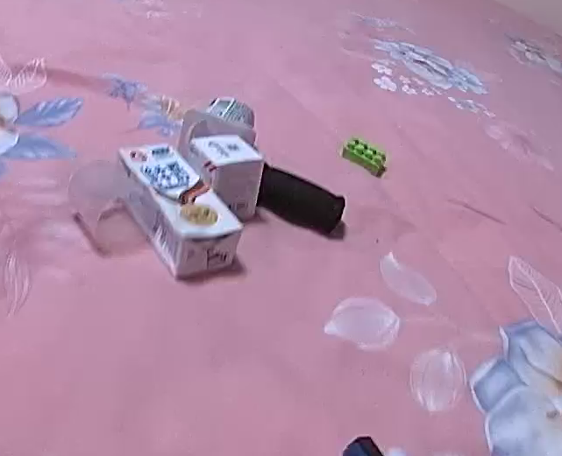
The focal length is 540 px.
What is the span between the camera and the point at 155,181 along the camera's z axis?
397mm

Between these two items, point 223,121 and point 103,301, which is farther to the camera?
point 223,121

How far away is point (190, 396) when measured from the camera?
0.908 feet

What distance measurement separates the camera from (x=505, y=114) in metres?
0.836

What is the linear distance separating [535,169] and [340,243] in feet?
1.338

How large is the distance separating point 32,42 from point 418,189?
1.637ft

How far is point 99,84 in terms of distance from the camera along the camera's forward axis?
54.0 centimetres

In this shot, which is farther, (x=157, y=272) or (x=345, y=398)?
(x=157, y=272)

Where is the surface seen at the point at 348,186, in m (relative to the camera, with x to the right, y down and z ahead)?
(0.065, -0.040, 0.516)

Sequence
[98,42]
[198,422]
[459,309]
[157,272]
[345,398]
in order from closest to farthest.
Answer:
[198,422]
[345,398]
[157,272]
[459,309]
[98,42]

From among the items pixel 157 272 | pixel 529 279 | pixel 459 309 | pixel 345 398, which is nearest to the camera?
pixel 345 398

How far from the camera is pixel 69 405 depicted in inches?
9.58

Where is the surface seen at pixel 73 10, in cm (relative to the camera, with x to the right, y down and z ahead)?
(-30.2, -35.2, 74.9)

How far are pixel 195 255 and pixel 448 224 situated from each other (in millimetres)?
268

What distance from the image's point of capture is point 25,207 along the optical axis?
0.371m

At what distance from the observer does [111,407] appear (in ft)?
0.823

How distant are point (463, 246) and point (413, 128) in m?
0.228

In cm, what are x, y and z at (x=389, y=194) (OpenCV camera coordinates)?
(10.8, -3.4, 52.7)

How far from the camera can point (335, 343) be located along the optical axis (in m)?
0.352

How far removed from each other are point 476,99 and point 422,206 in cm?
42.5

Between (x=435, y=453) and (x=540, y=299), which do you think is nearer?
(x=435, y=453)

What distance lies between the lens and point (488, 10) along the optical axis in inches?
64.19
